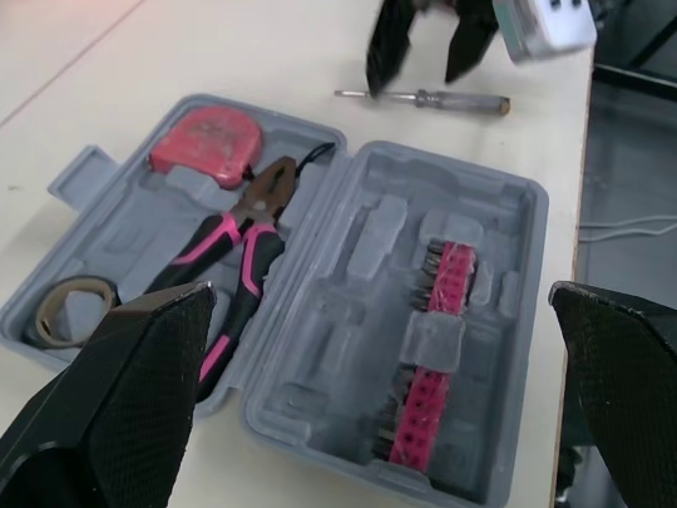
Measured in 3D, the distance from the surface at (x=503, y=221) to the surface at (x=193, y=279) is 180 millimetres.
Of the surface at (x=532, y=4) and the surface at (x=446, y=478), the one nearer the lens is the surface at (x=446, y=478).
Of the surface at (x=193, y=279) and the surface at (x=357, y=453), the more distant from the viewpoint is the surface at (x=193, y=279).
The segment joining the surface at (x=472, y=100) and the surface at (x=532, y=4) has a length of 110 millimetres.
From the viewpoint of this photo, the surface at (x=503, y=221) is 295 millimetres away.
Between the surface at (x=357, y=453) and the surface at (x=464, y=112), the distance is 255 millimetres.
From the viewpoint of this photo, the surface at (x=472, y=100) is 364 millimetres away.
